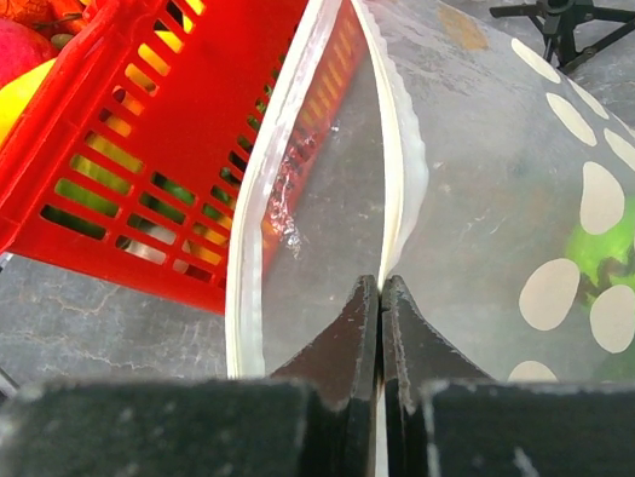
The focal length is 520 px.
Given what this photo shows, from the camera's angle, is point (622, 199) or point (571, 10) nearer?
point (622, 199)

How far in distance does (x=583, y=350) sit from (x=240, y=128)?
0.968ft

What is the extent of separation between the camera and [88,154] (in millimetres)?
304

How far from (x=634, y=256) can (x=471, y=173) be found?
0.09 m

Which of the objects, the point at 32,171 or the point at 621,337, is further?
the point at 32,171

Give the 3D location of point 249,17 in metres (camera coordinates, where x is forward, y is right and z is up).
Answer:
(0.377, -0.047, 0.157)

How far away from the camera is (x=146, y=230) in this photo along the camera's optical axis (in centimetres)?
36.2

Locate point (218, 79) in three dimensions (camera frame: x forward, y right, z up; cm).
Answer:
(36.8, -6.7, 10.9)

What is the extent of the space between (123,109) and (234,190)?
0.369 feet

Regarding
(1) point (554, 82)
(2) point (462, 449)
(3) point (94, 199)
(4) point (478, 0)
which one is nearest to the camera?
(2) point (462, 449)

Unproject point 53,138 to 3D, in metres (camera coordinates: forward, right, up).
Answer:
(0.278, -0.130, 0.050)

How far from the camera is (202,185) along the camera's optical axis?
15.05 inches

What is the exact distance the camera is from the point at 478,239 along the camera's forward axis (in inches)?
6.34

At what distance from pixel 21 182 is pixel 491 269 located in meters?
0.23

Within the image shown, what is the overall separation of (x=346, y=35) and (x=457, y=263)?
116 millimetres

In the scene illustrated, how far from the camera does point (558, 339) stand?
17.1 cm

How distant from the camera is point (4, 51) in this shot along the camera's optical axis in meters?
0.37

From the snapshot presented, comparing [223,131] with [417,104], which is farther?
[223,131]

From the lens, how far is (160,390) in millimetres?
36

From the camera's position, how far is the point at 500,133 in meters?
0.17

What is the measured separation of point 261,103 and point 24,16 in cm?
18.6

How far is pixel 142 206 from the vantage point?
1.129 feet

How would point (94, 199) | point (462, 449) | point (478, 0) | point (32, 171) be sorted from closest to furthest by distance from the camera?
1. point (462, 449)
2. point (32, 171)
3. point (94, 199)
4. point (478, 0)
